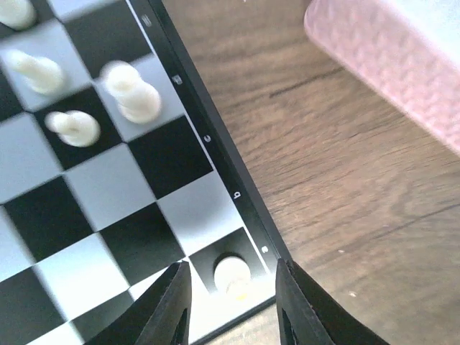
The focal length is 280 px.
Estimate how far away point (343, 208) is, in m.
0.168
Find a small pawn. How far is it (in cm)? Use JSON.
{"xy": [45, 77], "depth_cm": 12.2}
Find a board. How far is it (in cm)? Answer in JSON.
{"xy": [99, 215], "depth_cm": 13.4}
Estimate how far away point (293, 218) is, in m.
0.164
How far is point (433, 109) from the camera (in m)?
0.155
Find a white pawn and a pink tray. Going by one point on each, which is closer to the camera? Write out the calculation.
White pawn: at (138, 98), depth ≈ 10.9 cm
Pink tray: at (368, 35), depth ≈ 13.5 cm
Compare the depths: 10.9 < 13.5
Closer: white pawn
